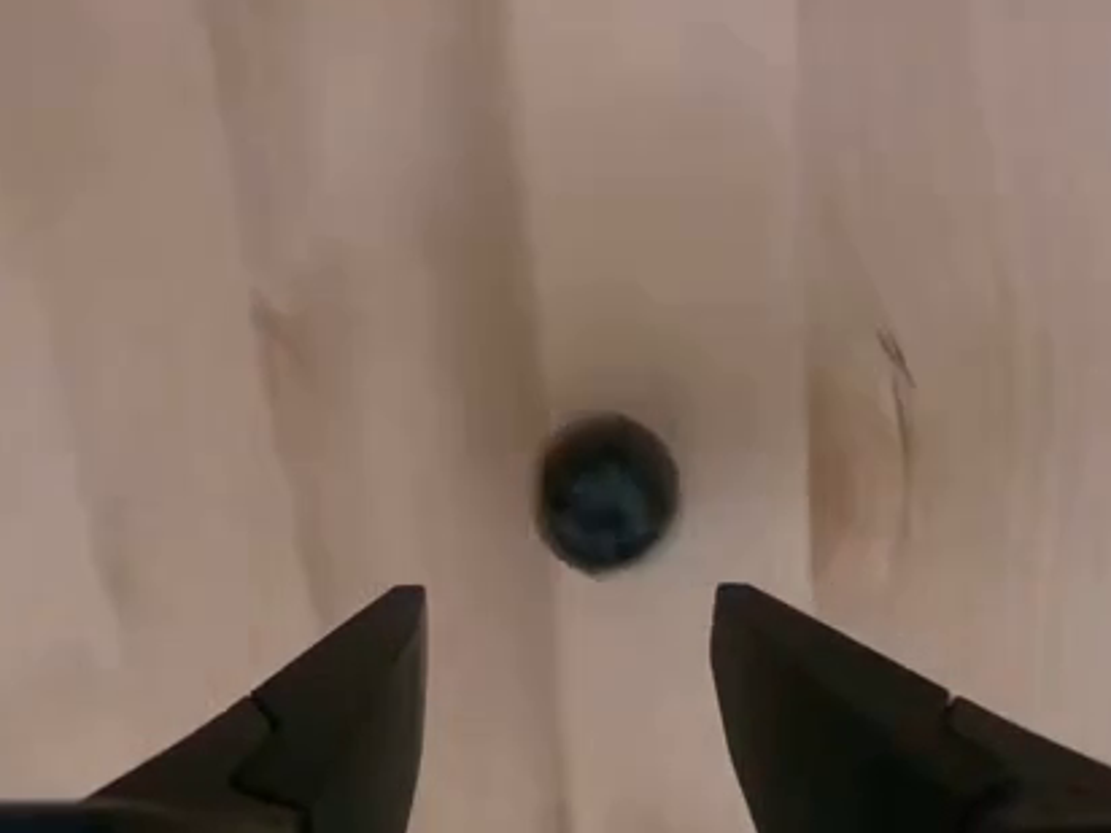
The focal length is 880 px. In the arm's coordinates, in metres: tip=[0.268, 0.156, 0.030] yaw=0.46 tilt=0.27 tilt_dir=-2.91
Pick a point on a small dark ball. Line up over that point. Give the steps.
Small dark ball: pixel (608, 491)
Spot straight below the gripper: (615, 549)
Error right in the image ≈ -0.001 m
Error up in the image ≈ 0.008 m
Image right, in the arm's axes = (cos(yaw), sin(yaw)) = (cos(0.46), sin(0.46)) = (0.896, 0.444)
Image up, in the arm's axes = (-sin(yaw), cos(yaw)) = (-0.444, 0.896)
Move = error right · image right + error up · image up = -0.001 · (0.896, 0.444) + 0.008 · (-0.444, 0.896) = (-0.004, 0.007) m
New position = tip + move = (0.268, 0.156) + (-0.004, 0.007) = (0.264, 0.163) m
Distance to move = √((-0.004)² + 0.007²) = 0.008 m
Lined up already (within 0.02 m)? 0.008 < 0.02, so yes
